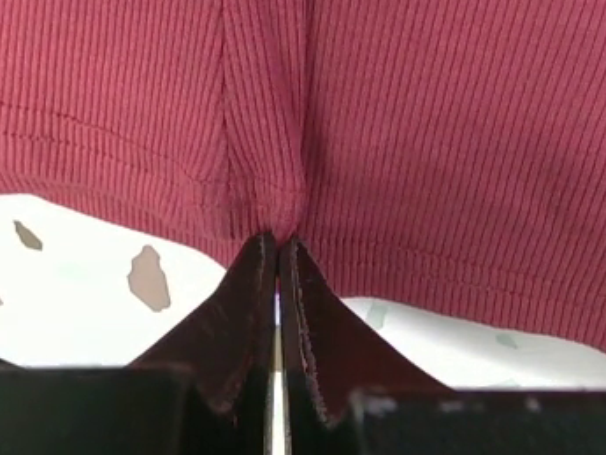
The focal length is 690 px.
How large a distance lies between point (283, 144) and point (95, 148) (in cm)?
4.5

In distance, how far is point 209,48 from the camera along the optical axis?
134 millimetres

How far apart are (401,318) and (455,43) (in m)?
0.068

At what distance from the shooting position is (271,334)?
99 millimetres

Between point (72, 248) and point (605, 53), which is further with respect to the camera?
point (72, 248)

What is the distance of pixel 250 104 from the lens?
0.137m

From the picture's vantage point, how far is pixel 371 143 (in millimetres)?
139

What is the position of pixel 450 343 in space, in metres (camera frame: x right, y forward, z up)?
(0.034, 0.165, -0.027)

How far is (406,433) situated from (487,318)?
0.125m

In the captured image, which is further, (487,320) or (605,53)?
(487,320)

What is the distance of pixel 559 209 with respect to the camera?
13.9 cm

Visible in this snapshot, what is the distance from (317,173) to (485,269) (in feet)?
0.136

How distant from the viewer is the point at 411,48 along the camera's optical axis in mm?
128

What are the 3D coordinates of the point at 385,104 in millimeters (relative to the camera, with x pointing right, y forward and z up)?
(16, 135, 24)

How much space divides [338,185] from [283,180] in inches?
0.46

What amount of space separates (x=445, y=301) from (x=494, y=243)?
0.017m

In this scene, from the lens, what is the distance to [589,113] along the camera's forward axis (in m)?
0.127

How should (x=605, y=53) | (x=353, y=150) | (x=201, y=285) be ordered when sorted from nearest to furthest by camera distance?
(x=605, y=53) → (x=353, y=150) → (x=201, y=285)

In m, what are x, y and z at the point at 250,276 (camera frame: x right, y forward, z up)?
(-0.009, 0.118, -0.008)

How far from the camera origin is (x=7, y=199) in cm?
17.7

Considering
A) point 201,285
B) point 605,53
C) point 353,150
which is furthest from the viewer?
point 201,285

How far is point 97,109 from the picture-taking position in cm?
14.9
